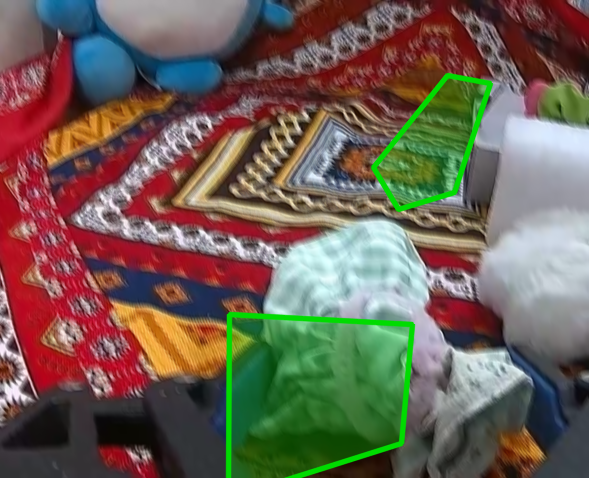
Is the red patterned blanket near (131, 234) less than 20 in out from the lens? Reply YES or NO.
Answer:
YES
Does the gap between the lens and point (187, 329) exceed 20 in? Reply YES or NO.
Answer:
NO
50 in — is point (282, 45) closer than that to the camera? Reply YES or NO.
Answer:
YES
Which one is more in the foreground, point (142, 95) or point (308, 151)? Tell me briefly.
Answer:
Point (308, 151) is closer to the camera.
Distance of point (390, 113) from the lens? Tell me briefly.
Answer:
It's roughly 17.1 in from the lens.
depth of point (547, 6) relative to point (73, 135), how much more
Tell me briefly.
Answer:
I'd say 5.1 in.
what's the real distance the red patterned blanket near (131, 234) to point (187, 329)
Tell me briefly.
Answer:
Just about 3.2 in.
